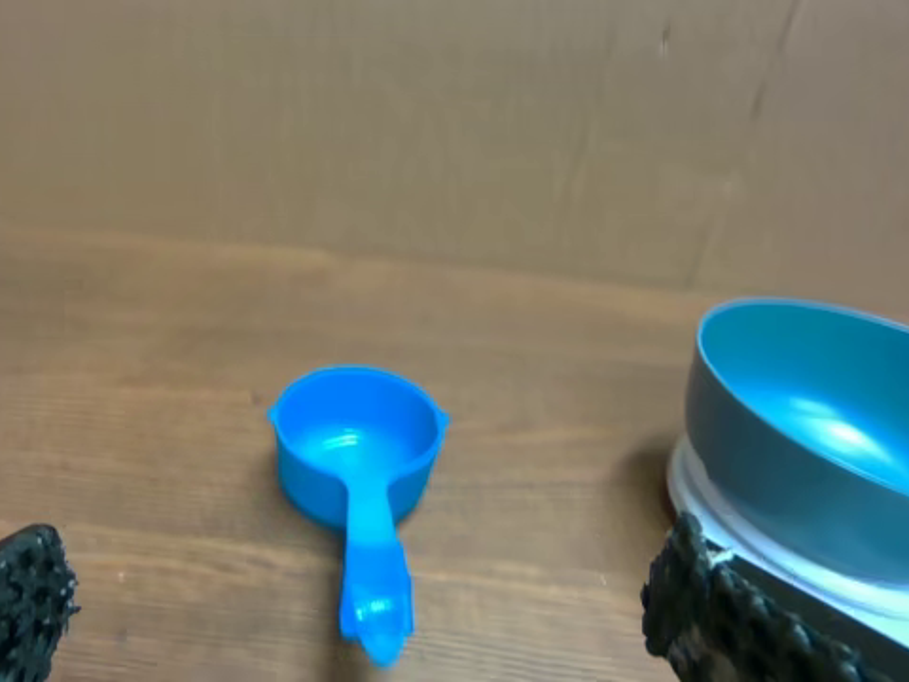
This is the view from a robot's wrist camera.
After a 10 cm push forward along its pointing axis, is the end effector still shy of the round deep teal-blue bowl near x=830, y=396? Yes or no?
yes

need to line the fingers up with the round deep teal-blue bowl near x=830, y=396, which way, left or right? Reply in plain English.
Hmm, right.

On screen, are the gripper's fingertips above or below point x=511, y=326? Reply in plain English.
In the photo, the gripper's fingertips are below point x=511, y=326.

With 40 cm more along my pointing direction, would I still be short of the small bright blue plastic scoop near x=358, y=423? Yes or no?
no

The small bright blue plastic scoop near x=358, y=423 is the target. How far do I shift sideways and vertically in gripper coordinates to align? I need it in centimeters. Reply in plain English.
Go 0.7 cm left and 13.1 cm down.

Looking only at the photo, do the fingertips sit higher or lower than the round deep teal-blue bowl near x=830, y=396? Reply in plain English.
The fingertips are lower in the photo.

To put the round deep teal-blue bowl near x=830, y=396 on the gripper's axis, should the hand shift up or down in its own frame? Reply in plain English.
The gripper should go down.

